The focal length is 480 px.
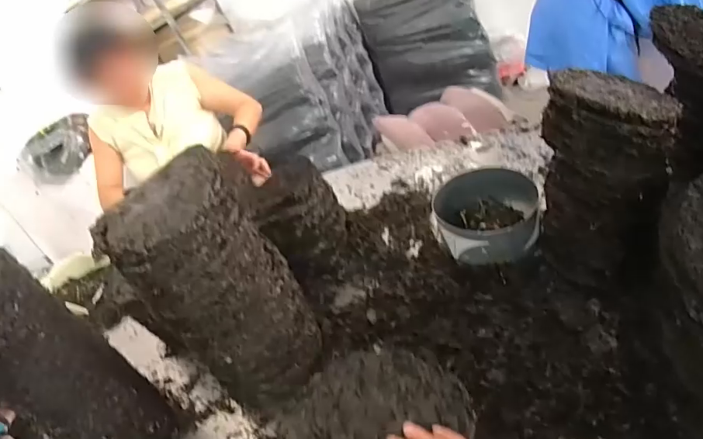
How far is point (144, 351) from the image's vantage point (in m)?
0.990

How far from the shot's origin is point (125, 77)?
1.094 meters

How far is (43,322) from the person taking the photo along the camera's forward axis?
599 millimetres

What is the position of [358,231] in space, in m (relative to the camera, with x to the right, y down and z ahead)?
(0.015, 0.025, 1.009)

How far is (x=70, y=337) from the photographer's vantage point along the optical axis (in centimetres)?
63.8

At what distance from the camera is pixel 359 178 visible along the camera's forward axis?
3.998ft

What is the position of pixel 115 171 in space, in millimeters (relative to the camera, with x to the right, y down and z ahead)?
(-694, -168, 1311)

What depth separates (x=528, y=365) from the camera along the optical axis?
0.624m

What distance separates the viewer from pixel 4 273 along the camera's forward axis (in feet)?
1.819

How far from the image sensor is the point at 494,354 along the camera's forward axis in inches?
26.02

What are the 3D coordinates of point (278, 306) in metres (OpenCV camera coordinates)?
(-0.107, 0.127, 0.685)

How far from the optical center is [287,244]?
91.0cm
